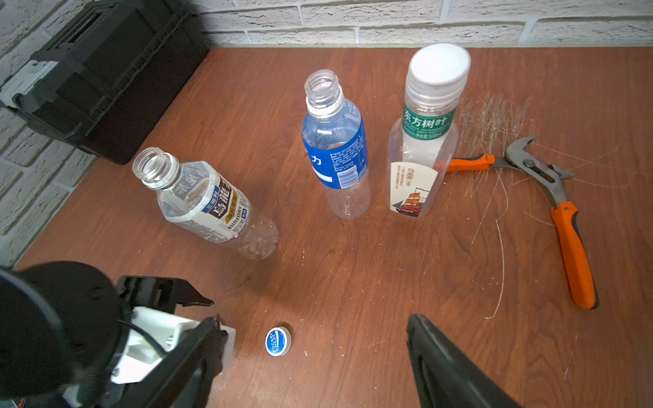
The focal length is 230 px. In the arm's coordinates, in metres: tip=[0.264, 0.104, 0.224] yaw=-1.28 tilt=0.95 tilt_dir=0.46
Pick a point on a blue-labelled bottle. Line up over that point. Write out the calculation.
Blue-labelled bottle: at (336, 148)
Going straight down, the gripper lands at: (355, 327)
Gap right in the picture ≈ 0.004 m
Gap up in the picture ≈ 0.131 m
Picture right, in the arm's axes = (cos(yaw), sin(yaw)) = (cos(-1.28), sin(-1.28)) = (0.287, -0.958)
Picture up, in the arm's axes = (-sin(yaw), cos(yaw)) = (0.958, 0.287)
Move = gap right * picture right + gap up * picture up = 0.004 * (0.287, -0.958) + 0.131 * (0.958, 0.287) = (0.127, 0.034) m
Target = tip + move = (0.264, 0.104) + (0.127, 0.034) = (0.391, 0.138) m
Distance to move = sqrt(0.127^2 + 0.034^2) = 0.131 m
Already lined up (within 0.02 m)? 0.131 >= 0.02, so no
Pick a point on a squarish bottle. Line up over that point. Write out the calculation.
Squarish bottle: at (421, 151)
Going straight down, the gripper lands at: (355, 327)
Gap right in the picture ≈ 0.078 m
Gap up in the picture ≈ 0.132 m
Picture right, in the arm's axes = (cos(yaw), sin(yaw)) = (cos(-1.28), sin(-1.28)) = (0.287, -0.958)
Picture up, in the arm's axes = (-sin(yaw), cos(yaw)) = (0.958, 0.287)
Move = gap right * picture right + gap up * picture up = 0.078 * (0.287, -0.958) + 0.132 * (0.958, 0.287) = (0.149, -0.037) m
Target = tip + move = (0.264, 0.104) + (0.149, -0.037) = (0.413, 0.067) m
Distance to move = sqrt(0.149^2 + (-0.037)^2) = 0.154 m
Already lined up (within 0.02 m)? 0.154 >= 0.02, so no
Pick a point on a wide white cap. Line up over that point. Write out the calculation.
Wide white cap: at (440, 65)
Going straight down, the gripper lands at: (355, 327)
Gap right in the picture ≈ 0.085 m
Gap up in the picture ≈ 0.154 m
Picture right, in the arm's axes = (cos(yaw), sin(yaw)) = (cos(-1.28), sin(-1.28)) = (0.287, -0.958)
Picture up, in the arm's axes = (-sin(yaw), cos(yaw)) = (0.958, 0.287)
Move = gap right * picture right + gap up * picture up = 0.085 * (0.287, -0.958) + 0.154 * (0.958, 0.287) = (0.172, -0.037) m
Target = tip + move = (0.264, 0.104) + (0.172, -0.037) = (0.436, 0.067) m
Distance to move = sqrt(0.172^2 + (-0.037)^2) = 0.176 m
Already lined up (within 0.02 m)? 0.176 >= 0.02, so no
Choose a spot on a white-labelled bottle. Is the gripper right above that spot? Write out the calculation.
White-labelled bottle: at (205, 205)
Going straight down, the gripper lands at: (355, 327)
Gap right in the picture ≈ -0.119 m
Gap up in the picture ≈ 0.093 m
Picture right, in the arm's axes = (cos(yaw), sin(yaw)) = (cos(-1.28), sin(-1.28)) = (0.287, -0.958)
Picture up, in the arm's axes = (-sin(yaw), cos(yaw)) = (0.958, 0.287)
Move = gap right * picture right + gap up * picture up = -0.119 * (0.287, -0.958) + 0.093 * (0.958, 0.287) = (0.055, 0.141) m
Target = tip + move = (0.264, 0.104) + (0.055, 0.141) = (0.319, 0.245) m
Distance to move = sqrt(0.055^2 + 0.141^2) = 0.151 m
Lined up (within 0.02 m)? 0.151 >= 0.02, so no
